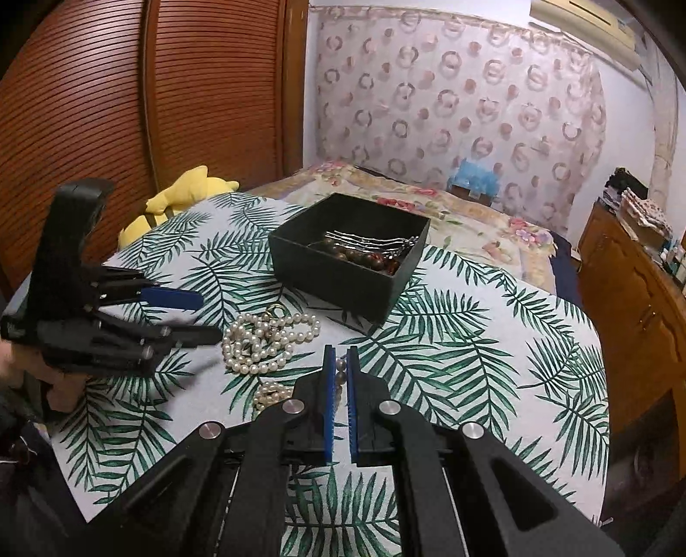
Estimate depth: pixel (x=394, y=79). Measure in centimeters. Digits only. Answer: 158.3
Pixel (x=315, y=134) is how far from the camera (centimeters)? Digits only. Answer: 215.8
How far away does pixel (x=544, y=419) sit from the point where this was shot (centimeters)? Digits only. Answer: 15.6
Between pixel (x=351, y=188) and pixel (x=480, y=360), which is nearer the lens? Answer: pixel (x=480, y=360)
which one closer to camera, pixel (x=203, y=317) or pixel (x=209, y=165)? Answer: pixel (x=203, y=317)
